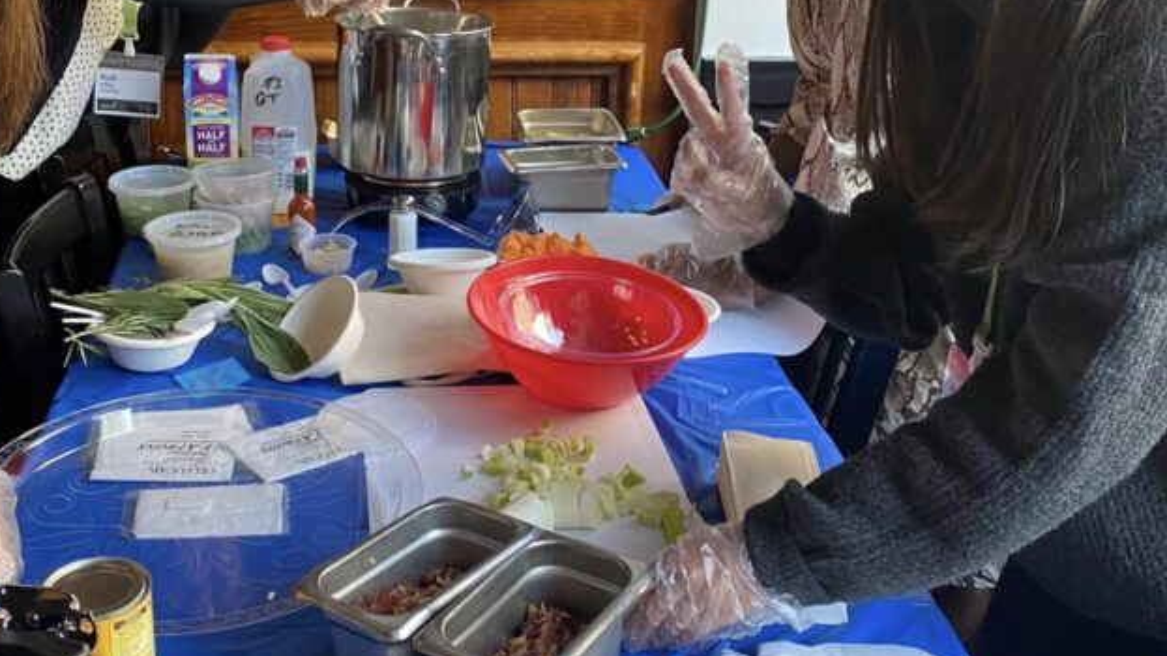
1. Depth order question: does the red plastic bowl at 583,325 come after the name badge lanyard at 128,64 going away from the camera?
No
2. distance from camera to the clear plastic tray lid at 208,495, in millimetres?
Roughly 1313 millimetres
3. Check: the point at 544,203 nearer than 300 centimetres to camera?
Yes
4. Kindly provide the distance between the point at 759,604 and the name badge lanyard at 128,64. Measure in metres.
Roughly 1.213 metres
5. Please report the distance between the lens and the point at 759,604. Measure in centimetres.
Roughly 116.5 centimetres
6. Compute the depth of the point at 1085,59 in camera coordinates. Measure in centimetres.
Roughly 117.0 centimetres
